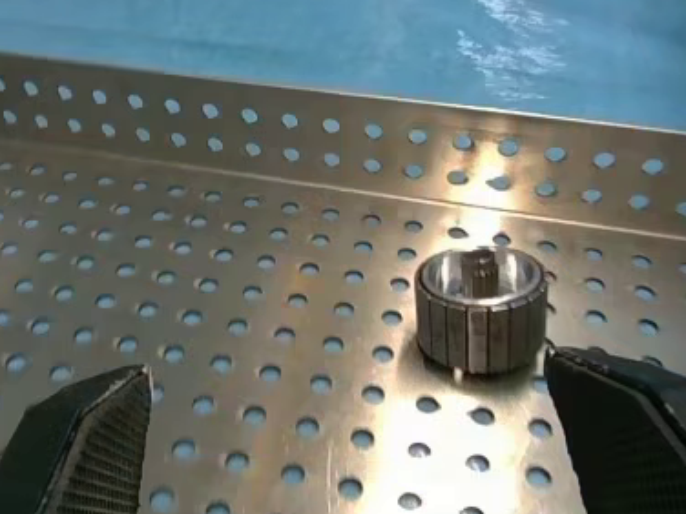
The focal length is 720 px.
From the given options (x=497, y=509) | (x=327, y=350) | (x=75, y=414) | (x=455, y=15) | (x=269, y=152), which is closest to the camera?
(x=75, y=414)

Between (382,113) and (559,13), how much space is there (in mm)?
169

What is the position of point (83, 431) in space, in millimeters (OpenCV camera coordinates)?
(-29, 19, 77)

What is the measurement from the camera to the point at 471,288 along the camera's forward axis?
8.72 inches

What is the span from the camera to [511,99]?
1.050 ft

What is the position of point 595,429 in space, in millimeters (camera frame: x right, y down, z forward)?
(32, 22, 93)

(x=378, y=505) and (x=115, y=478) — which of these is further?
(x=378, y=505)

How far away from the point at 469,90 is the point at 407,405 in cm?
16.9

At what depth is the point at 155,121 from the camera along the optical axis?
0.280 m

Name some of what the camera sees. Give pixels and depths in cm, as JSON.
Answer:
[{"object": "roller", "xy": [480, 312], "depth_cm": 20.4}]

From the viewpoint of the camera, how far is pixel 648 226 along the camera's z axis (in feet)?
0.856

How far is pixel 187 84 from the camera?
10.65 inches

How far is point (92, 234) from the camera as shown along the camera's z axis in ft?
0.848

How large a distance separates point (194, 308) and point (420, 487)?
0.302 feet

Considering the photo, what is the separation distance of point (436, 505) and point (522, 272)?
0.073 meters

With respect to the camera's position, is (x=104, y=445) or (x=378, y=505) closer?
(x=104, y=445)

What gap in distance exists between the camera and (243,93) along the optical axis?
0.268m

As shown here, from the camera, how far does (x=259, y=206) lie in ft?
0.889
